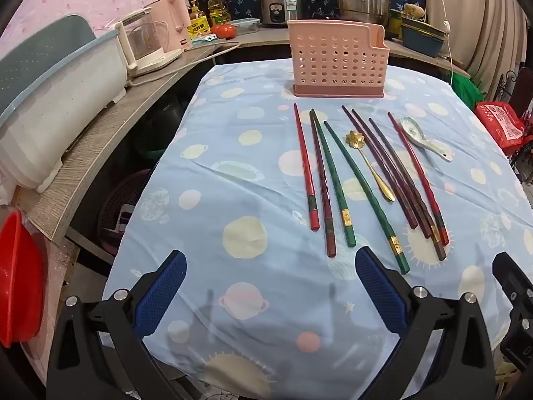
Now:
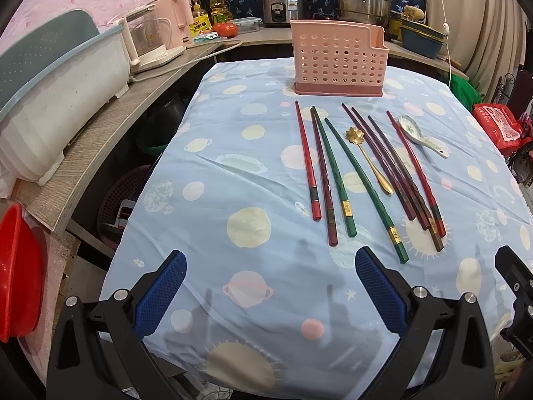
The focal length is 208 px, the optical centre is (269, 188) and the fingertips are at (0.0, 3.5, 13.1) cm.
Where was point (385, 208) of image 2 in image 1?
[386, 217]
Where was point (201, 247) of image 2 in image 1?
[196, 257]
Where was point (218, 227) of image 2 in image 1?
[213, 237]
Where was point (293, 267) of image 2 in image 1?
[289, 279]
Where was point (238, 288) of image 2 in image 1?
[234, 300]
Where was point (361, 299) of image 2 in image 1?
[360, 311]
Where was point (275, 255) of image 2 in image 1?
[272, 266]
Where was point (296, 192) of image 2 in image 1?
[293, 201]
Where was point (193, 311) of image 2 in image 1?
[189, 322]
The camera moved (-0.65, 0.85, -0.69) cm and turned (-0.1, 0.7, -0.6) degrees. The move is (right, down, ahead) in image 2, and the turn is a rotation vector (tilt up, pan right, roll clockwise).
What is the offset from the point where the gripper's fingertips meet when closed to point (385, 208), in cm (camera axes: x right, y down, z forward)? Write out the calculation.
Same point in image 1: (386, 217)
Lens distortion: large, but it has little effect on this depth
With the camera's turn undone = (386, 217) rotated by (0.1, -0.7, 0.6) degrees = (382, 218)
Disparity in y = 218 - 208 = 10 px
Pixels from centre = 218 - 188 = 30 px
Depth = (focal length * move down - pixels from centre * move ahead) / disparity = (208 * 0.85 - 30 * (-0.69)) / 10 = (176.8 - (-20.7)) / 10 = 197.5 / 10 = 19.8 cm
Right of the camera ~ 12.5 cm
Down from the camera ~ 2.2 cm
From the fingertips = (right, down, depth) - fingertips = (12.5, 2.2, 19.8) - (0.0, 3.5, 13.1) = (12.5, -1.3, 6.7) cm
Between the fingers? no
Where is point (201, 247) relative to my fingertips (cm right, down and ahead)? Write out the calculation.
Same point in image 1: (196, 257)
Lens distortion: small
With the camera's turn undone = (196, 257) rotated by (0.1, -0.7, 0.6) degrees = (192, 256)
Disparity in x = 192 - 201 = -9 px, too small to triangulate
Estimated depth ~ 19.8 cm
Right of the camera ~ -6.9 cm
Down from the camera ~ 5.9 cm
From the fingertips = (right, down, depth) - fingertips = (-6.9, 5.9, 19.8) - (0.0, 3.5, 13.1) = (-6.9, 2.4, 6.7) cm
Between the fingers? no
